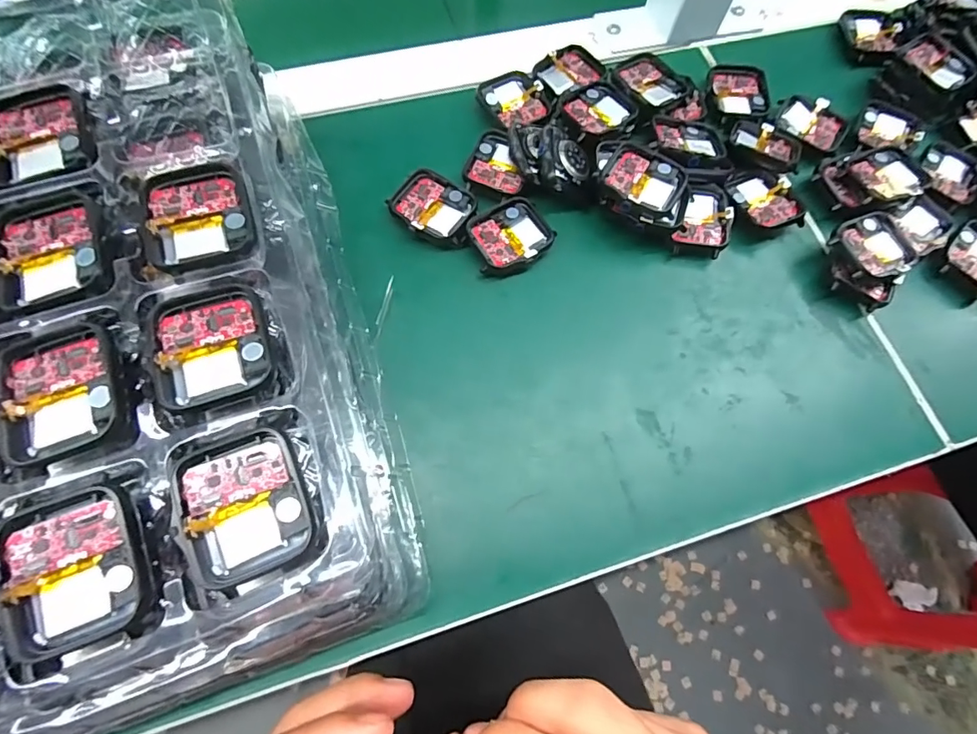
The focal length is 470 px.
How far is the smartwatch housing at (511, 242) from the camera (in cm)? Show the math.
Edges: (481, 271), (553, 230)
Actual span ≈ 4.7 cm
Span in pixels = sqrt((553 - 481)^2 + (271 - 230)^2) = 83 px
Distance = focal length * actual span / span in pixels = 470 * 4.7 / 83 = 26.6 cm
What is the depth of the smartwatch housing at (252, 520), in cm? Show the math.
Edges: (221, 445), (264, 573)
Actual span ≈ 4.3 cm
Span in pixels = sqrt((264 - 221)^2 + (573 - 445)^2) = 135 px
Distance = focal length * actual span / span in pixels = 470 * 4.3 / 135 = 15.0 cm
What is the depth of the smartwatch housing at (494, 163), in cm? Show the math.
Edges: (469, 157), (526, 181)
Actual span ≈ 3.7 cm
Span in pixels = sqrt((526 - 469)^2 + (181 - 157)^2) = 62 px
Distance = focal length * actual span / span in pixels = 470 * 3.7 / 62 = 28.0 cm
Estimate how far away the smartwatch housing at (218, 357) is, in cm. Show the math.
Edges: (211, 291), (211, 404)
Actual span ≈ 4.0 cm
Span in pixels = 404 - 291 = 113 px
Distance = focal length * actual span / span in pixels = 470 * 4.0 / 113 = 16.6 cm
